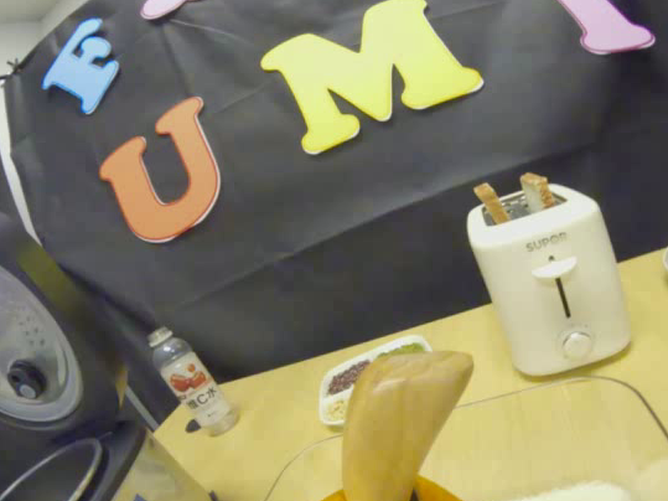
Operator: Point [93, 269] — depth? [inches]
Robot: 34.7 in.
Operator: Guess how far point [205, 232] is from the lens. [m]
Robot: Estimated at 0.807 m.
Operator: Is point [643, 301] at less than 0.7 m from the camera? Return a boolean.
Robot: True
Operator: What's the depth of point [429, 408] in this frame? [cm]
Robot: Maybe 8.9 cm.
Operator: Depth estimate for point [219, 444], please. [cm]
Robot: 49.9 cm, roughly.
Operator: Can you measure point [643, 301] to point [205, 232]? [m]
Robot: That's roughly 0.783 m.
